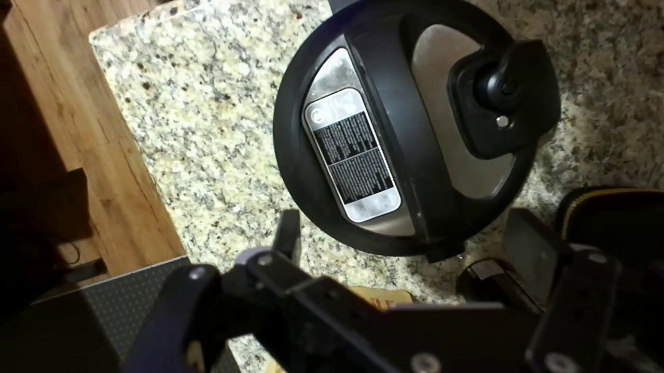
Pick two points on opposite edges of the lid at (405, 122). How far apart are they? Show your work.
Physical size ≈ 21.6 cm
Endpoints: (291, 61), (522, 185)
Apparent size = √((522 − 291)² + (185 − 61)²) = 262 px
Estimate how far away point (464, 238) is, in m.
0.338
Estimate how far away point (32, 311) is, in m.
1.369
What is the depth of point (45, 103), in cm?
117.9
